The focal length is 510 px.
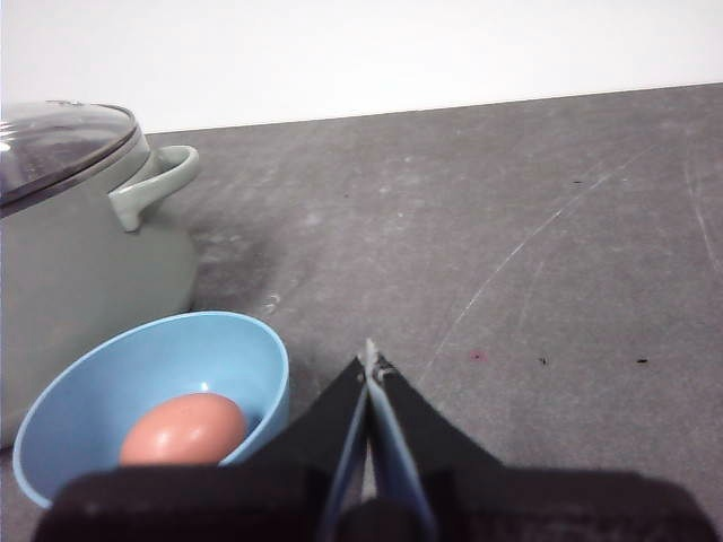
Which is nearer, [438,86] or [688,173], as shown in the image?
[688,173]

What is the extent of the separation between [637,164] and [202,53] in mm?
607

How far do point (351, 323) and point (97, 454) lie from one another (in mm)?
165

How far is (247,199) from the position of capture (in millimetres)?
557

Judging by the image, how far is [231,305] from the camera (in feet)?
1.275

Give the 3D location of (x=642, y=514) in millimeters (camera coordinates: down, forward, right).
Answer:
(25, 53, 28)

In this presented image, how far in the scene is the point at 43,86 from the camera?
0.822 m

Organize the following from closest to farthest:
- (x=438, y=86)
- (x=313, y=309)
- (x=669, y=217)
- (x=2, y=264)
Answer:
(x=2, y=264)
(x=313, y=309)
(x=669, y=217)
(x=438, y=86)

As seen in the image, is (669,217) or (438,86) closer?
(669,217)

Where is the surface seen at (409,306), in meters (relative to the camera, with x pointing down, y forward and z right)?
(0.026, 0.356, 0.027)

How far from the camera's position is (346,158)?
0.621m

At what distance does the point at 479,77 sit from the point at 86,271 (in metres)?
0.600

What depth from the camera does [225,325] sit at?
0.281m

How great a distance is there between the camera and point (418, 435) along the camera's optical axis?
8.9 cm

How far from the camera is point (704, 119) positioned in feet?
1.859

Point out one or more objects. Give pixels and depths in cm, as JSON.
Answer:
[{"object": "plate", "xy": [232, 351], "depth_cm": 28.4}, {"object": "brown egg", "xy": [183, 429], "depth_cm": 24.1}, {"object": "steamer", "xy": [79, 250], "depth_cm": 26.5}]

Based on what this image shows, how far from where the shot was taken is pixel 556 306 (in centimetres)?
33.3

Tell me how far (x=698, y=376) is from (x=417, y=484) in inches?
10.12
